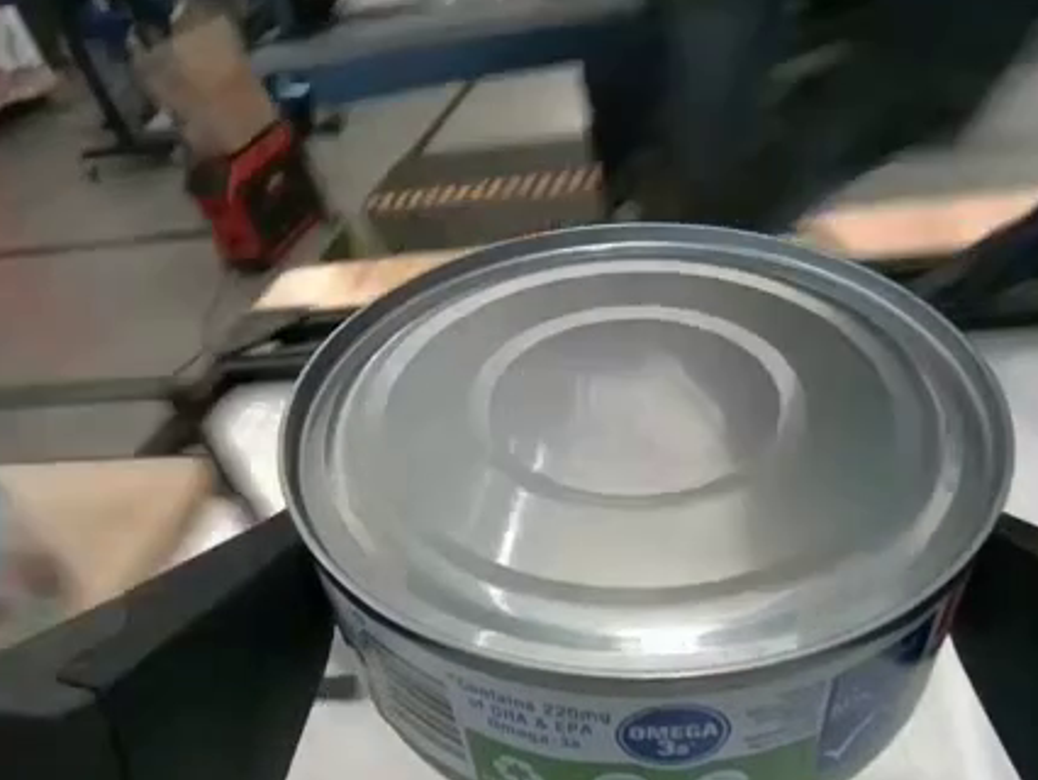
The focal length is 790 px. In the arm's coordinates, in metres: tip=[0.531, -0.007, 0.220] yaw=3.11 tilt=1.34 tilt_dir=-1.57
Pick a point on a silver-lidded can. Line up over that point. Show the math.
Silver-lidded can: pixel (646, 437)
Going straight down, the gripper lands at: (643, 531)
Error right in the picture ≈ 0.002 m
Error up in the picture ≈ -0.006 m (measured in the arm's xy plane; from this camera angle, the point appears above the landing spot)
Picture right, in the arm's axes = (cos(yaw), sin(yaw)) = (cos(3.11), sin(3.11)) = (-1.000, 0.032)
Picture up, in the arm's axes = (-sin(yaw), cos(yaw)) = (-0.032, -1.000)
Move = error right × picture right + error up × picture up = 0.002 × (-1.000, 0.032) + (-0.006) × (-0.032, -1.000) = (-0.002, 0.006) m
New position = tip + move = (0.531, -0.007) + (-0.002, 0.006) = (0.529, -0.001) m
Length of the move = √((-0.002)² + 0.006²) = 0.006 m
Lined up already (within 0.02 m)? 0.006 < 0.02, so yes
